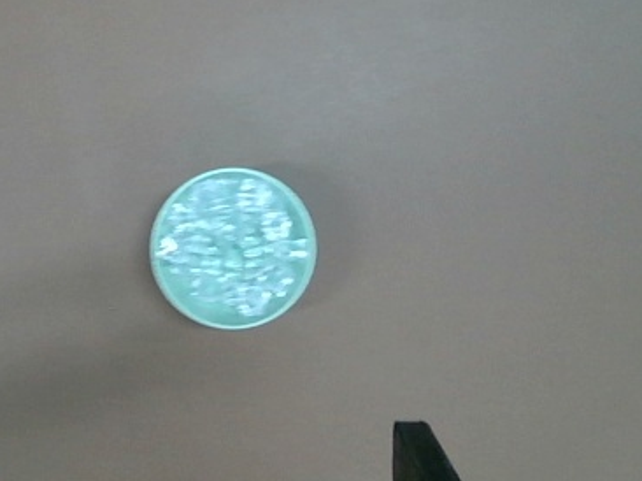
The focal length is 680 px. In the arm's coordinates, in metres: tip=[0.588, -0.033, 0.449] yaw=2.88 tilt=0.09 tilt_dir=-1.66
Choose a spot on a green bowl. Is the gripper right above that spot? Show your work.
Green bowl: pixel (232, 239)
Where the gripper would land: (229, 244)
Gap right in the picture ~ 0.002 m
Gap up in the picture ~ 0.004 m
Picture right, in the arm's axes = (cos(yaw), sin(yaw)) = (cos(2.88), sin(2.88)) = (-0.966, 0.259)
Picture up, in the arm's axes = (-sin(yaw), cos(yaw)) = (-0.259, -0.966)
Move = gap right * picture right + gap up * picture up = 0.002 * (-0.966, 0.259) + 0.004 * (-0.259, -0.966) = (-0.003, -0.003) m
New position = tip + move = (0.588, -0.033) + (-0.003, -0.003) = (0.585, -0.036) m
Distance to move = sqrt((-0.003)**2 + (-0.003)**2) = 0.004 m
Lined up (within 0.02 m)? 0.004 < 0.02, so yes
